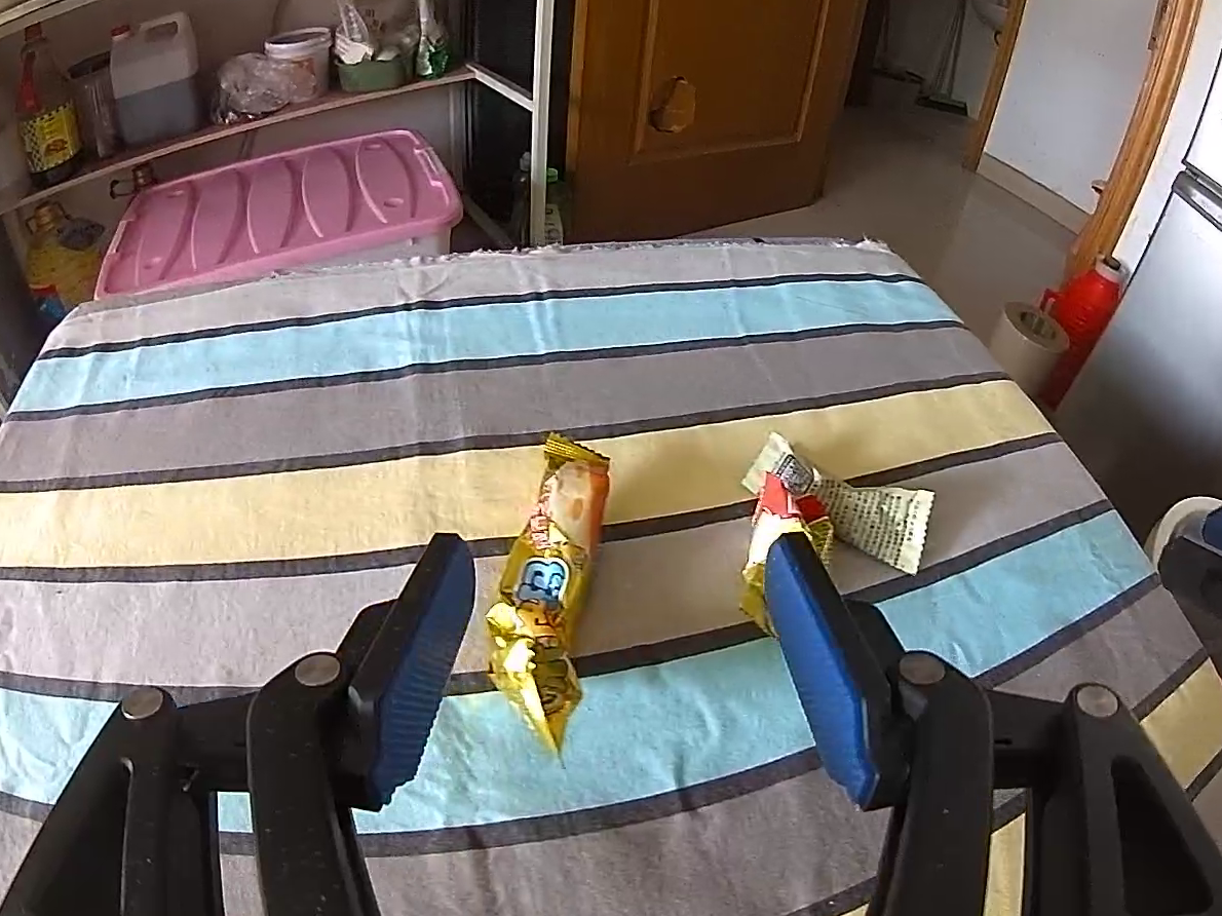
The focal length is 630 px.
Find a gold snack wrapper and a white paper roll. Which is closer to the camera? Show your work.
Gold snack wrapper: pixel (531, 619), depth ~ 18.5 cm
White paper roll: pixel (1028, 341), depth ~ 84.0 cm
Compare the depths: 18.5 < 84.0
Closer: gold snack wrapper
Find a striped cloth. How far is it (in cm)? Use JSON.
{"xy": [212, 470], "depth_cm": 22.8}
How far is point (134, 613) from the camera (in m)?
0.173
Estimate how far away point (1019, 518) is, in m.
0.249
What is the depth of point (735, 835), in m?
0.151
